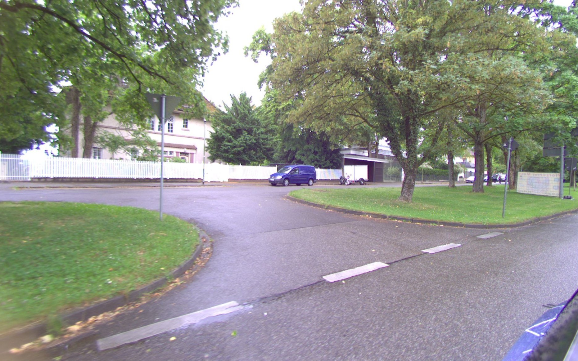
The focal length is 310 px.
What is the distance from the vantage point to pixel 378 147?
49610 mm

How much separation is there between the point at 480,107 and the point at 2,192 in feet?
83.7

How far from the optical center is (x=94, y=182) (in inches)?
790

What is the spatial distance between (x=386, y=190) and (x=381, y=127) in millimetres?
7277

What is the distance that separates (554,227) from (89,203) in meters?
14.9

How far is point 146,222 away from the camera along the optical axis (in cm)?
709

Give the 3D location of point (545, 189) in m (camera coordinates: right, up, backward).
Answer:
(20.14, -0.71, -24.29)

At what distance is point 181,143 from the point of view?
105 feet

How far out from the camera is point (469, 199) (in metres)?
18.1

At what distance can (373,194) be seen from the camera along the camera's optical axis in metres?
17.7

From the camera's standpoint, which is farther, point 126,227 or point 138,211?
point 138,211

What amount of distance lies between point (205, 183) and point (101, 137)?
8289mm

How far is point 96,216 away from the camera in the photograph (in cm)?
756

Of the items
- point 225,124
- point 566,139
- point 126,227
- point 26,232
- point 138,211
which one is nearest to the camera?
point 26,232

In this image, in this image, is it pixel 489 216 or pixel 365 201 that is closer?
pixel 489 216

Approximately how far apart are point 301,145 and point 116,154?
19.2 m

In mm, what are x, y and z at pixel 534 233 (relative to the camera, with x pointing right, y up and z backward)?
(6991, -1464, -8822)

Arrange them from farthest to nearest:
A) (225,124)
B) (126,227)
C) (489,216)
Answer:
(225,124), (489,216), (126,227)

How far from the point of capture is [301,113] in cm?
1714

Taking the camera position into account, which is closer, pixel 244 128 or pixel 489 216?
pixel 489 216

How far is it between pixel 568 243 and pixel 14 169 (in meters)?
24.9

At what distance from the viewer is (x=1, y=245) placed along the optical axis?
16.0ft

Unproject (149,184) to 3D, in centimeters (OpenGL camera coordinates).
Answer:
(-922, -25, -2032)
